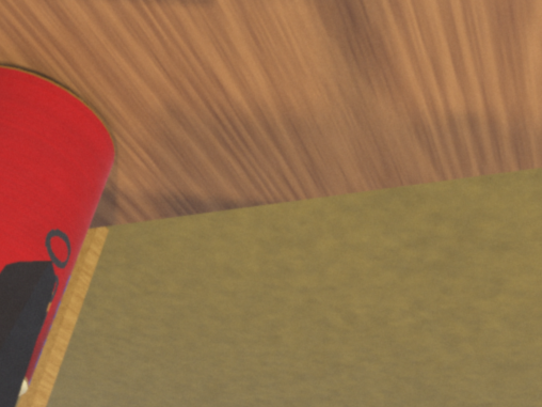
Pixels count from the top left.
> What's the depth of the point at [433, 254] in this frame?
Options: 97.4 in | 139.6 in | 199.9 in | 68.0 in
68.0 in
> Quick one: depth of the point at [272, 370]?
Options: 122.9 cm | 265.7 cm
265.7 cm
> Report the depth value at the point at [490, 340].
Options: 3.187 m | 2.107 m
2.107 m
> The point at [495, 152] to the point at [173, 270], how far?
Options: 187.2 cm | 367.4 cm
187.2 cm
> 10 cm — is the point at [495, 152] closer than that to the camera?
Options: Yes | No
No
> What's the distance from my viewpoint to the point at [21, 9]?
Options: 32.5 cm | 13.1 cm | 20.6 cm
20.6 cm
